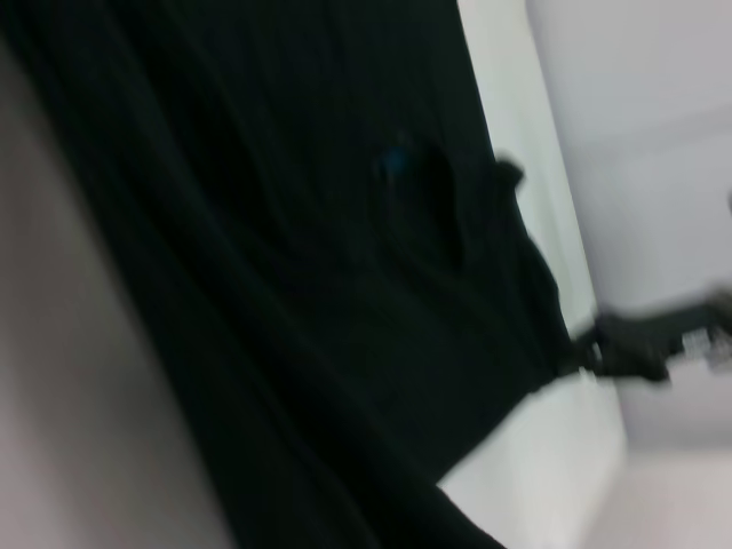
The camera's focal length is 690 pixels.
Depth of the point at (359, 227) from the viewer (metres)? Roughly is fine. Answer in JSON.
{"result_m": 0.36}

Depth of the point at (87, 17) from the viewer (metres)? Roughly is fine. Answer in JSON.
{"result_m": 0.22}

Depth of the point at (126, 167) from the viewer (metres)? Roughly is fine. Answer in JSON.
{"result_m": 0.22}

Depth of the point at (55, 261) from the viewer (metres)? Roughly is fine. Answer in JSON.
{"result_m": 0.19}

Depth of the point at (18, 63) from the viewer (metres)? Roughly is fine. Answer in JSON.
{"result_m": 0.20}

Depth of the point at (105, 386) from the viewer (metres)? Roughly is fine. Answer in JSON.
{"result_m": 0.20}

